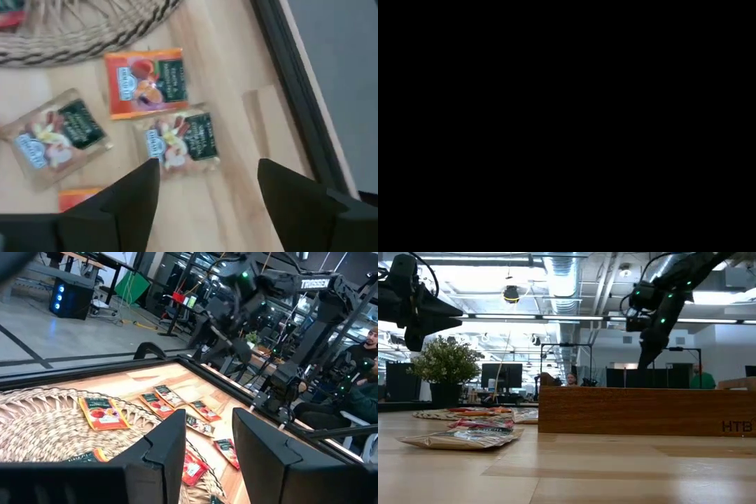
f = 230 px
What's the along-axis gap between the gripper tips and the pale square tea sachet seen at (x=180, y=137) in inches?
4.4 inches

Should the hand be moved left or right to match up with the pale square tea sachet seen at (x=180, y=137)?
left

